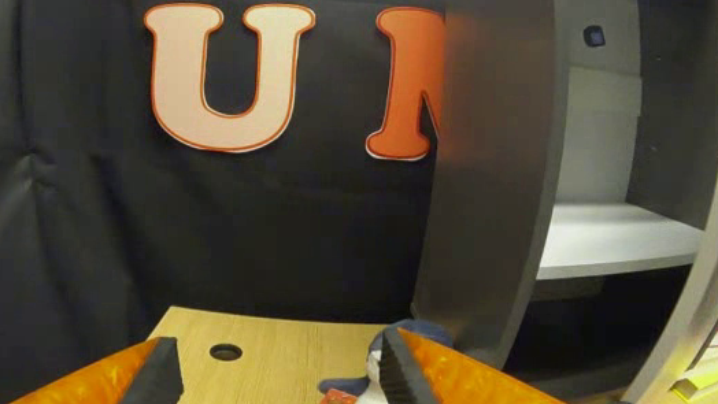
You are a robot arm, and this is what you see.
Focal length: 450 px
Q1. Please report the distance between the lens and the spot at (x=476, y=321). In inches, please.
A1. approximately 18.3 inches

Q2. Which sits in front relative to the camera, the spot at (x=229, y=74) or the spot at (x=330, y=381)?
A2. the spot at (x=330, y=381)

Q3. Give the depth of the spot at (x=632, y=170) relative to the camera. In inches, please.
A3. approximately 26.7 inches

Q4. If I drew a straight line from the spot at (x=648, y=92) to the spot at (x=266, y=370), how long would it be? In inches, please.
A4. approximately 32.8 inches

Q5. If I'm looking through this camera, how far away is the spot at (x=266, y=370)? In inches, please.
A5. approximately 26.4 inches

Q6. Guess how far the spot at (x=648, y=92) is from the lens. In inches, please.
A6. approximately 24.6 inches

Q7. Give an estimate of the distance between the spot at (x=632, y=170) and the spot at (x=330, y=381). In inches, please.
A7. approximately 24.6 inches

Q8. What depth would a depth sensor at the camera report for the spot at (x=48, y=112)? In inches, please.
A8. approximately 26.6 inches

